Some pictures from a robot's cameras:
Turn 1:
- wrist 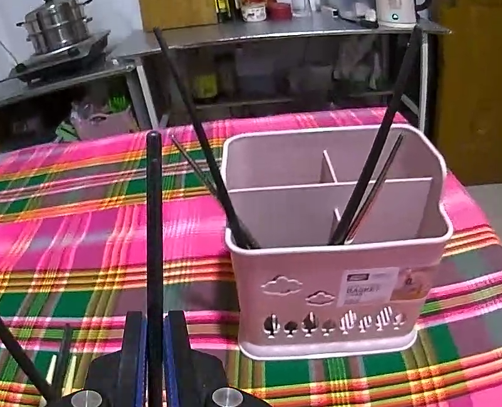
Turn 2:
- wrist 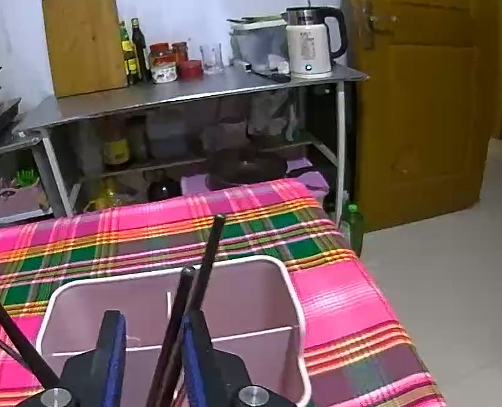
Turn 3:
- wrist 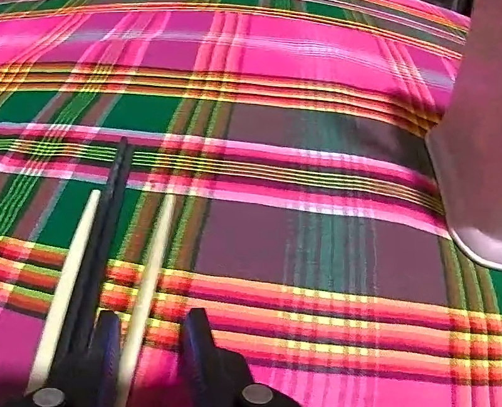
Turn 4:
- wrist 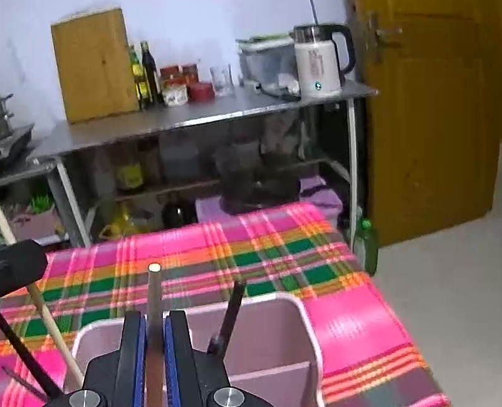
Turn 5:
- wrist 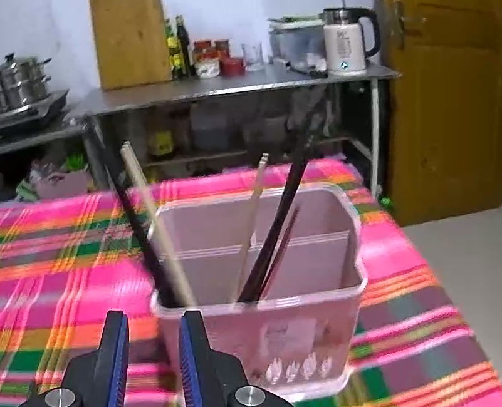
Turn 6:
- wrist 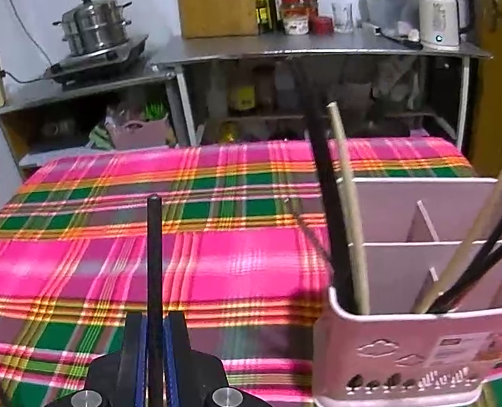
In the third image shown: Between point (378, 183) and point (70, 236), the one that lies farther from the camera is point (378, 183).
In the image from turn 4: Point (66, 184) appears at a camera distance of 1.170 m.
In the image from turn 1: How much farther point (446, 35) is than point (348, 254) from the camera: 1.009 m.
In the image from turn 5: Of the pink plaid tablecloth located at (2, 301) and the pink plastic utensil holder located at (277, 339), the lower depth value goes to the pink plastic utensil holder.
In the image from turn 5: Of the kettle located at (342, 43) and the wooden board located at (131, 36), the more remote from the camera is the wooden board.
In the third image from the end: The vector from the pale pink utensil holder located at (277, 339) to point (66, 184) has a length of 1.119 m.
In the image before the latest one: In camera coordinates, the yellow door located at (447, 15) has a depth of 1.307 m.
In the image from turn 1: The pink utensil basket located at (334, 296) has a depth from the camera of 0.247 m.
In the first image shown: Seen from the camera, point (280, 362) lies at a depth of 0.280 m.
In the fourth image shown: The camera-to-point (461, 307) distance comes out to 1.301 m.
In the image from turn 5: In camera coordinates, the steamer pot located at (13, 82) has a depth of 1.202 m.
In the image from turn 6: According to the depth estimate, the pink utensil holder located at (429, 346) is 0.212 m from the camera.
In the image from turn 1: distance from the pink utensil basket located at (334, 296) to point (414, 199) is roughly 0.089 m
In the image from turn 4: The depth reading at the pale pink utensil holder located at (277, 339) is 0.257 m.
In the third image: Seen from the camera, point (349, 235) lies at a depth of 0.158 m.
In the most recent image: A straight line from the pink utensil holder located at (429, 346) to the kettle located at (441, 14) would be 1.209 m long.
